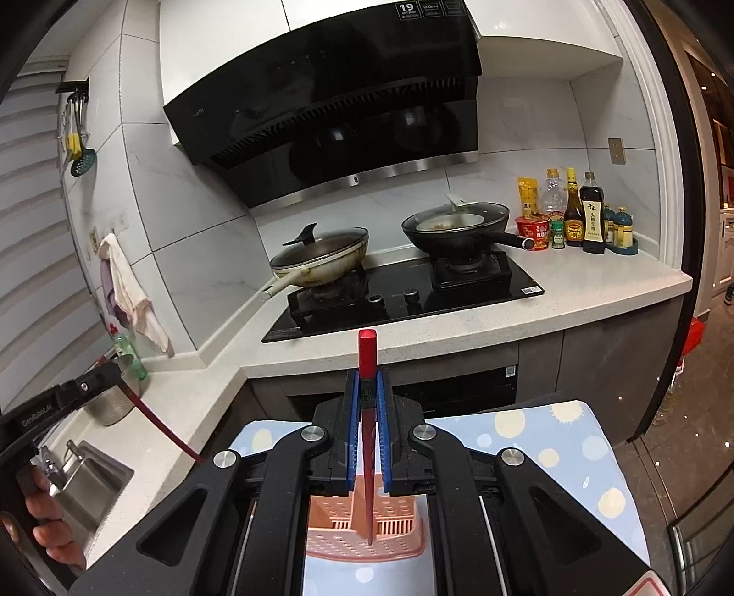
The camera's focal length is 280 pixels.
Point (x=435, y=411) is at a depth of 0.678 metres.
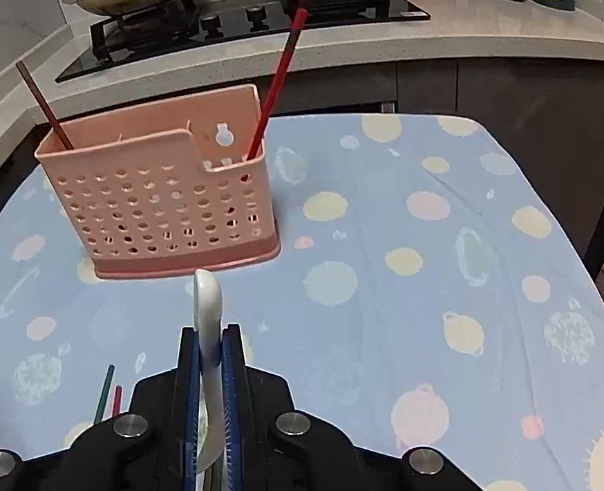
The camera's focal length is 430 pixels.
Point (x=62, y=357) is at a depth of 0.317 metres.
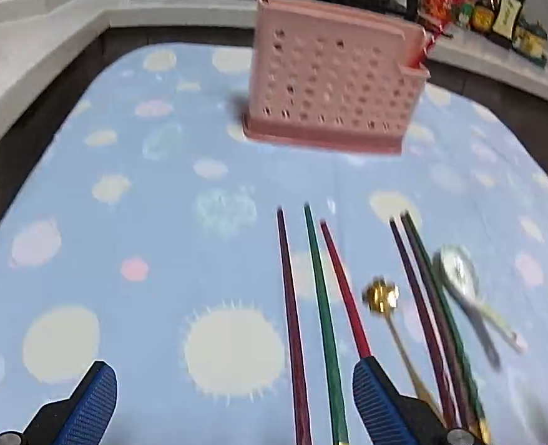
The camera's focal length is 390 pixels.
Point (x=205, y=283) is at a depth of 0.252 metres.
